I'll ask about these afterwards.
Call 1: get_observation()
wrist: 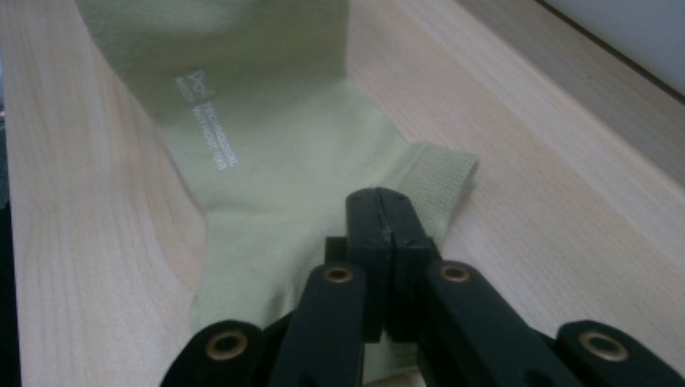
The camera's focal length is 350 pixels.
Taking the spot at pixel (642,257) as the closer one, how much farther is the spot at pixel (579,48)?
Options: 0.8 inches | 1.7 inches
1.7 inches
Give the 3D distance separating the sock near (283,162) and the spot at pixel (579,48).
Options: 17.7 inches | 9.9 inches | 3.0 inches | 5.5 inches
5.5 inches
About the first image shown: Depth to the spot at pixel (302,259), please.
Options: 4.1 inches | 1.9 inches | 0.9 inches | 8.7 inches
4.1 inches
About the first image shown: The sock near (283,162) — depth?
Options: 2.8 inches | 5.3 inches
5.3 inches
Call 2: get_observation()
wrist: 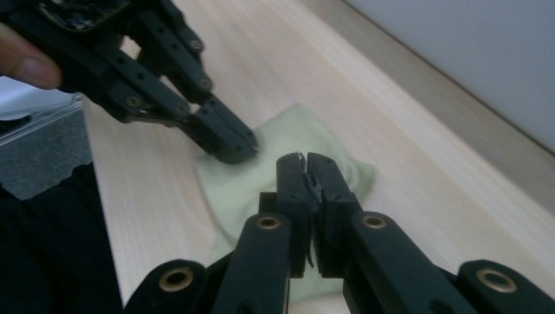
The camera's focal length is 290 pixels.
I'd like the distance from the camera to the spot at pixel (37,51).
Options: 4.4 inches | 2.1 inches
4.4 inches
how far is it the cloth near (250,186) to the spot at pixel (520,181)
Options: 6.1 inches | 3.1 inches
6.1 inches
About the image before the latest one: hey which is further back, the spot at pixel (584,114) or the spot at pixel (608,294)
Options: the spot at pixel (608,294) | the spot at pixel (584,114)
the spot at pixel (584,114)
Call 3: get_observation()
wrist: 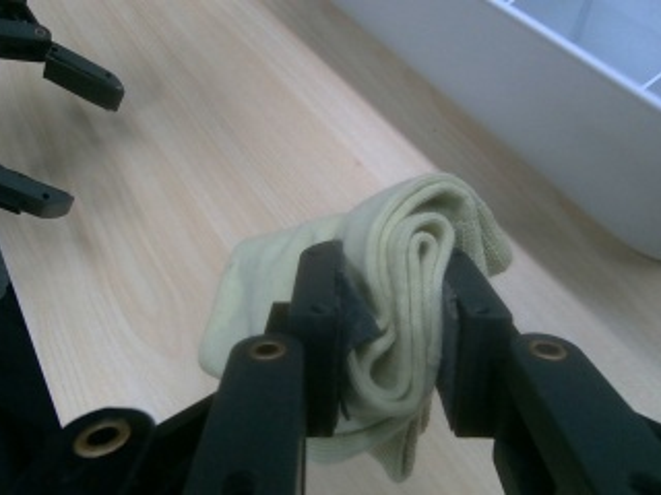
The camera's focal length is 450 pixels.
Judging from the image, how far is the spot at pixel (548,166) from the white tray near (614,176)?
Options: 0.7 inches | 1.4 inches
1.4 inches
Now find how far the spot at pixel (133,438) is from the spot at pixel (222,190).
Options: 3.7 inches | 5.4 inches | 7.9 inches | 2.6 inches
7.9 inches
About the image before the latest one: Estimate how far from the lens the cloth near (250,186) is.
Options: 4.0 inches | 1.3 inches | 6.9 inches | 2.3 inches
6.9 inches
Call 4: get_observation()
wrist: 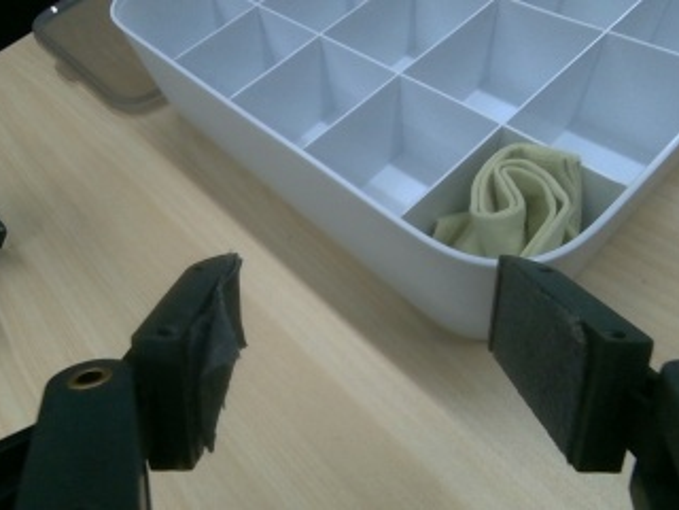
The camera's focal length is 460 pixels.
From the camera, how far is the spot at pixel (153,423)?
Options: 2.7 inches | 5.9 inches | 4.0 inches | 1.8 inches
2.7 inches
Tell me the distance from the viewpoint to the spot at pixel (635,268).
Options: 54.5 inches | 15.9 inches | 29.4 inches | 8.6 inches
8.6 inches
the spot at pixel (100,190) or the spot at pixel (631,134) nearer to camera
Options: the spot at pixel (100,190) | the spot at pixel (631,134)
the spot at pixel (631,134)
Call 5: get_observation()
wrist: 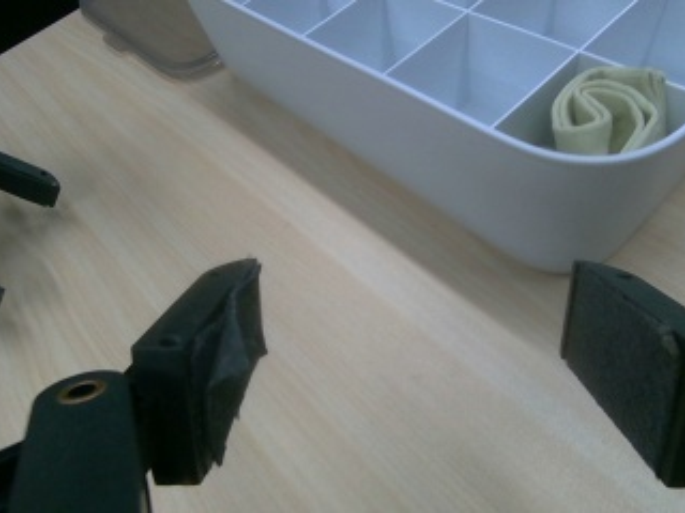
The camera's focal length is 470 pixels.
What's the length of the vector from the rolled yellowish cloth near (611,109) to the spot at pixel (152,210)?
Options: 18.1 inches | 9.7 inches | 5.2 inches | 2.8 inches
9.7 inches
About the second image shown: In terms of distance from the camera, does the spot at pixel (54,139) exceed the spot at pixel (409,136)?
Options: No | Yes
Yes
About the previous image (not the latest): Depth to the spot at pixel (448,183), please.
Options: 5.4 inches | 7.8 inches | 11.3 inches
7.8 inches
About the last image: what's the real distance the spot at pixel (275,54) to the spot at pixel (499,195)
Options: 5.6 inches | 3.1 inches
5.6 inches
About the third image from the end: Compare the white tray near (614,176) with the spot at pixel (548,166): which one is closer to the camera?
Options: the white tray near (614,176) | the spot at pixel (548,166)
the white tray near (614,176)
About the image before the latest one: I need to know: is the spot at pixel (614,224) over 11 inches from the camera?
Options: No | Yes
No
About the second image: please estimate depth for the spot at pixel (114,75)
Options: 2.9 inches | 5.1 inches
5.1 inches
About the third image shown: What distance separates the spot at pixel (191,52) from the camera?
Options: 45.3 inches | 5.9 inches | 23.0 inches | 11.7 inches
11.7 inches
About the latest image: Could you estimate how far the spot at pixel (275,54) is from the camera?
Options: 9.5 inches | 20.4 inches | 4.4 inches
9.5 inches
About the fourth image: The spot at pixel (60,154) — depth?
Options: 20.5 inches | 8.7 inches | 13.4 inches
13.4 inches
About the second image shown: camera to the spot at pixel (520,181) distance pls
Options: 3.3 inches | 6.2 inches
6.2 inches
